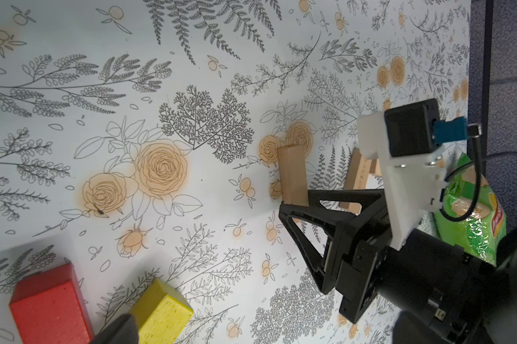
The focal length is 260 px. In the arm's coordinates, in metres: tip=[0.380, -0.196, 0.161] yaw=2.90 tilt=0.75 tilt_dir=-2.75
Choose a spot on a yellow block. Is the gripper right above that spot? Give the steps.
Yellow block: at (161, 310)
Going straight down, the gripper lands at: (154, 237)
Gap right in the picture: about -0.003 m
Gap up in the picture: about -0.042 m
Picture right, in the arm's axes = (cos(yaw), sin(yaw)) = (cos(2.90), sin(2.90)) = (-0.971, 0.239)
Picture up, in the arm's axes = (-sin(yaw), cos(yaw)) = (-0.239, -0.971)
Move = gap right * picture right + gap up * picture up = -0.003 * (-0.971, 0.239) + (-0.042) * (-0.239, -0.971) = (0.013, 0.040) m
Goal = tip + move = (0.380, -0.196) + (0.013, 0.040) = (0.393, -0.156) m
Length of the move = sqrt(0.013^2 + 0.040^2) = 0.042 m
Lined up (within 0.02 m)? 0.042 >= 0.02, so no
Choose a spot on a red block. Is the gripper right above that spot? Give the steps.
Red block: at (47, 305)
Going straight down, the gripper lands at: (154, 237)
Gap right in the picture: about -0.065 m
Gap up in the picture: about -0.020 m
Picture right, in the arm's axes = (cos(yaw), sin(yaw)) = (cos(2.90), sin(2.90)) = (-0.971, 0.239)
Picture up, in the arm's axes = (-sin(yaw), cos(yaw)) = (-0.239, -0.971)
Move = gap right * picture right + gap up * picture up = -0.065 * (-0.971, 0.239) + (-0.020) * (-0.239, -0.971) = (0.068, 0.004) m
Goal = tip + move = (0.380, -0.196) + (0.068, 0.004) = (0.448, -0.192) m
Length of the move = sqrt(0.068^2 + 0.004^2) = 0.068 m
Lined up (within 0.02 m)? 0.068 >= 0.02, so no
